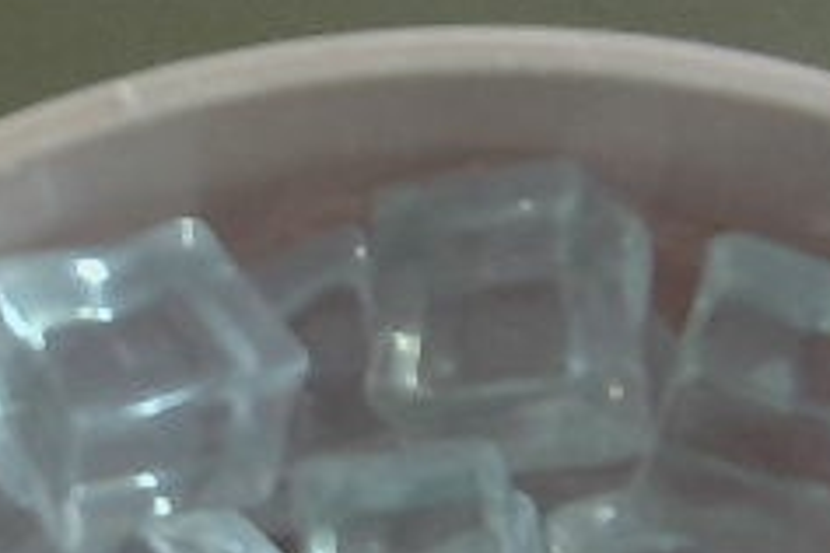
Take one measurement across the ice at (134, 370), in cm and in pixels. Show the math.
Physical size ~ 2.7 cm
Edges: (108, 245), (165, 513)
Size in the image = sqrt((165 - 108)**2 + (513 - 245)**2) = 274 px
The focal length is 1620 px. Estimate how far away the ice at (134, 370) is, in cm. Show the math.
Depth = focal length * physical size / size in the image = 1620 * 2.7 / 274 = 16.0 cm
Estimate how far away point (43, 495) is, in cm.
15.4
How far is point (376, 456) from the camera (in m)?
0.16
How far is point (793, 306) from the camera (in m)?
0.16
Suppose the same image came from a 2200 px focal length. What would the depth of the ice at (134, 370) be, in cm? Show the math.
Depth = focal length * physical size / size in the image = 2200 * 2.7 / 274 = 21.7 cm
